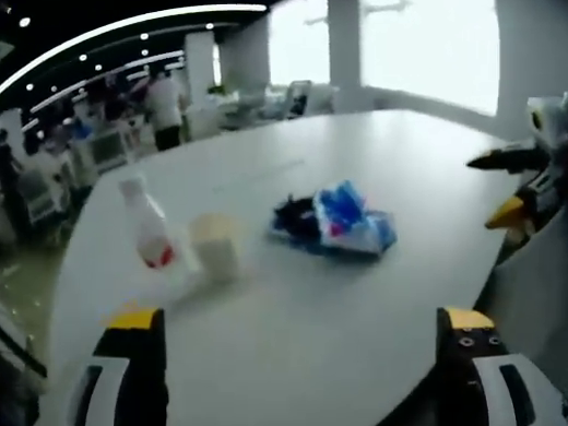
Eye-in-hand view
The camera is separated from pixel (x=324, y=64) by 293 cm.
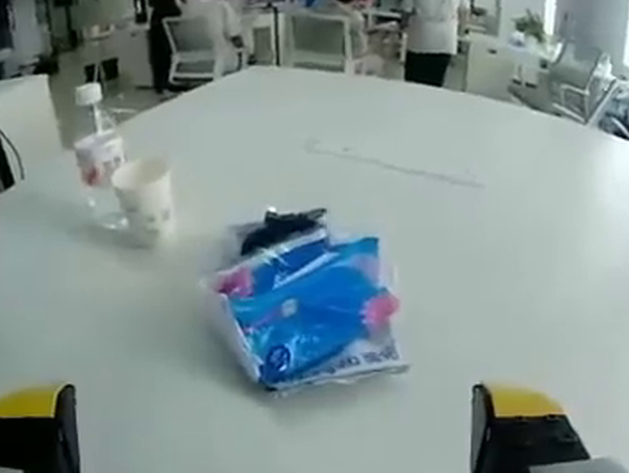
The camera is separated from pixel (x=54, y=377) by 24 cm.
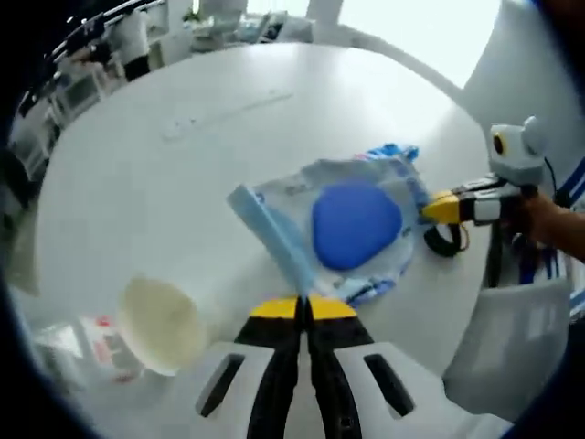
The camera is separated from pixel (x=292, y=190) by 15 cm.
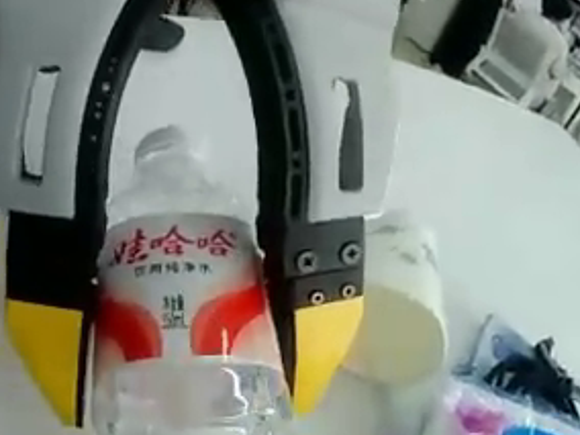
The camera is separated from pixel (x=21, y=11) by 7 cm.
